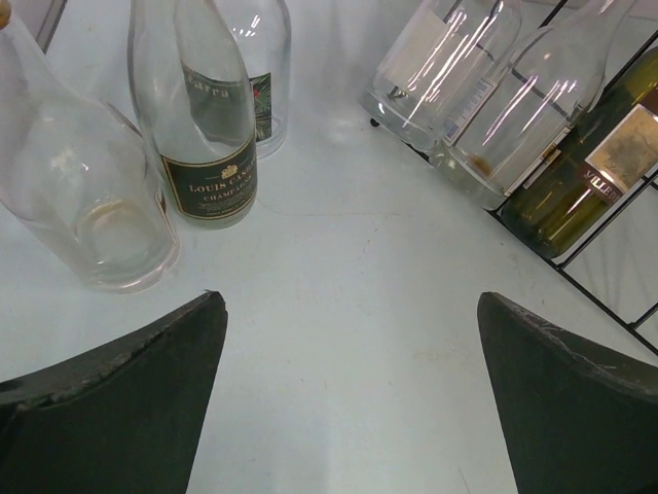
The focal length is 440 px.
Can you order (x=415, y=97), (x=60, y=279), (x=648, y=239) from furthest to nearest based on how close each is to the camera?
(x=648, y=239), (x=415, y=97), (x=60, y=279)

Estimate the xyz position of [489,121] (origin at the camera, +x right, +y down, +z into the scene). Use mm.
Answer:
(151, -117, 406)

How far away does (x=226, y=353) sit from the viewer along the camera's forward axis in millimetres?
371

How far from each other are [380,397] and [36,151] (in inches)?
11.64

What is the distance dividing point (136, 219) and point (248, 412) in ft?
0.555

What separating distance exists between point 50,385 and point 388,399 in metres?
0.323

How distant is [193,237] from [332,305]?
0.142 metres

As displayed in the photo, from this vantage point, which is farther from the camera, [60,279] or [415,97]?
[415,97]

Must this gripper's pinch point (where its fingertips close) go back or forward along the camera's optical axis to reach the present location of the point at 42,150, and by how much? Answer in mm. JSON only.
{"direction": "forward", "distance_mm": 105}

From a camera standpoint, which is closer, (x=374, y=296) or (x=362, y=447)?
(x=362, y=447)

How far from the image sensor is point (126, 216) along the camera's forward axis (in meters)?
0.312

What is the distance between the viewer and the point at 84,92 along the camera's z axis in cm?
47.5

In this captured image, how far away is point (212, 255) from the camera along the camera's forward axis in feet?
1.340

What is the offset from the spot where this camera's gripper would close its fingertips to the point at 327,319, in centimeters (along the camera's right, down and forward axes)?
(-0.7, 4.6, 24.3)

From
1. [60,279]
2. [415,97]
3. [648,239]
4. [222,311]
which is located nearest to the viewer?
[222,311]

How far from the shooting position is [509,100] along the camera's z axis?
395mm

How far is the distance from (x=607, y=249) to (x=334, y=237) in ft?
0.980

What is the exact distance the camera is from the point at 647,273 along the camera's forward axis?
1.484 feet

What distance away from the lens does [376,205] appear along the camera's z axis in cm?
45.2

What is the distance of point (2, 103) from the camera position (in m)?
0.226

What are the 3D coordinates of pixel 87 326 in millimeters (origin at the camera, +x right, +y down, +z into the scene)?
(-195, 65, 368)

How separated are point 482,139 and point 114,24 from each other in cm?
44.0

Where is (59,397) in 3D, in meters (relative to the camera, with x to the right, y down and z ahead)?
(-0.041, 0.023, 0.070)

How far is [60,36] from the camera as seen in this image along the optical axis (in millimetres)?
507

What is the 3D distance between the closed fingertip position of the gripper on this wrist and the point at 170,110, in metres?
0.206

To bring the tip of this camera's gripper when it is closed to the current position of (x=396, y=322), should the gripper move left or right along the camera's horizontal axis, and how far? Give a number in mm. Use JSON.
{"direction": "right", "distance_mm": 55}
